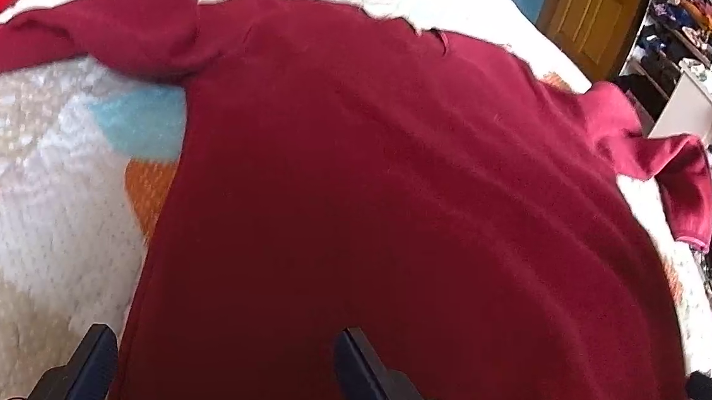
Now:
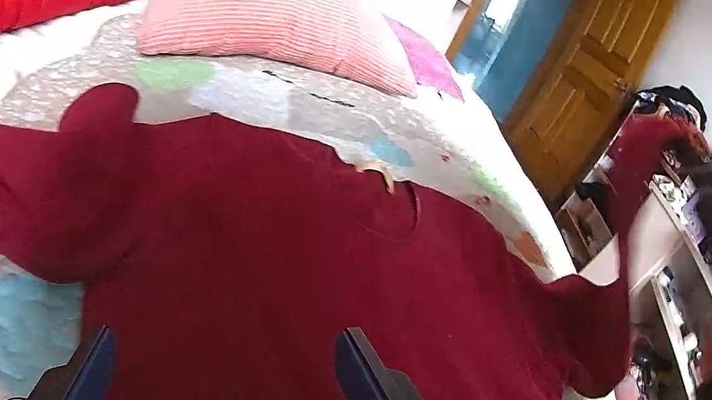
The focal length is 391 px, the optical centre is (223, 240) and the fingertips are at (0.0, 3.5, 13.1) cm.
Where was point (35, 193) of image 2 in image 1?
[129, 35]
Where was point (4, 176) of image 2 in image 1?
[96, 32]
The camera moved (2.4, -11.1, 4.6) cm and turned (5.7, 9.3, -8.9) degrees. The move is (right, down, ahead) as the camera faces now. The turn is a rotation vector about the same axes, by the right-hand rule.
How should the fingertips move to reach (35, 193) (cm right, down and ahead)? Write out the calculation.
Match in image 1: (129, 35)
Lens distortion: too large to triangulate
Estimated depth ≈ 18.4 cm
Right of the camera ≈ -9.7 cm
Down from the camera ≈ -2.4 cm
From the fingertips = (right, down, depth) - fingertips = (-9.7, -2.4, 18.4) - (0.0, 3.5, 13.1) = (-9.7, -5.9, 5.3) cm
Is that point where the fingertips would close? no
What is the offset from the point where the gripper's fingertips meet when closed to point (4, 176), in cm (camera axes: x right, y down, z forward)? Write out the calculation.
Match in image 1: (96, 32)
Lens distortion: too large to triangulate
Estimated depth ≈ 18.0 cm
Right of the camera ≈ -11.5 cm
Down from the camera ≈ -3.4 cm
From the fingertips = (right, down, depth) - fingertips = (-11.5, -3.4, 18.0) - (0.0, 3.5, 13.1) = (-11.5, -6.9, 4.9) cm
Is that point where the fingertips would close? no
